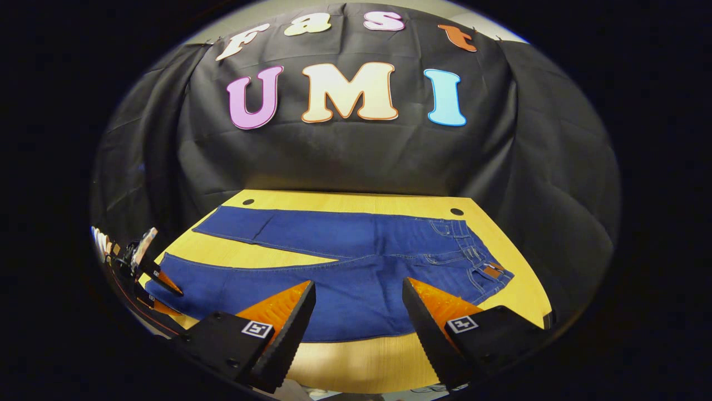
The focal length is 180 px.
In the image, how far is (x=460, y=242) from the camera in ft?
1.39

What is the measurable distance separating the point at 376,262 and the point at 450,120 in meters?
0.69

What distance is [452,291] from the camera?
0.957 feet

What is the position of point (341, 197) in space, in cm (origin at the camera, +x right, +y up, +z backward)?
(-6.2, 3.3, -73.8)

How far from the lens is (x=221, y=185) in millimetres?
746

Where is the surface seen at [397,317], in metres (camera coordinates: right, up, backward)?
(0.072, -0.223, -0.247)

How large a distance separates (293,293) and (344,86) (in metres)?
0.75

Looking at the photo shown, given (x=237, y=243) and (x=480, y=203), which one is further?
(x=480, y=203)

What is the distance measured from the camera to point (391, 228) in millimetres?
502

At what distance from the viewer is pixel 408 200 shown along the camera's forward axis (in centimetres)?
73.4

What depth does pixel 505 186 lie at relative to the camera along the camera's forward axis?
2.249 feet

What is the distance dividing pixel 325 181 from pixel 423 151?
44.6 cm

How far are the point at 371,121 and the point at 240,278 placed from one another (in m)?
0.72

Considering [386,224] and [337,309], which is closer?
[337,309]

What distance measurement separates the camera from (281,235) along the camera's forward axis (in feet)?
1.51

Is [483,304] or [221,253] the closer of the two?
[483,304]

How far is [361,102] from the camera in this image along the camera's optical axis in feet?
1.93
